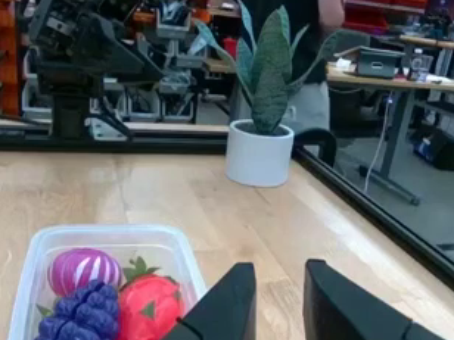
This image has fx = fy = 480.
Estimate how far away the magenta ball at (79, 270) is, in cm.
34.8
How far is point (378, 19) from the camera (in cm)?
513.2
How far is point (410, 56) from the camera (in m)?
3.009
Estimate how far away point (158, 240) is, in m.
0.406
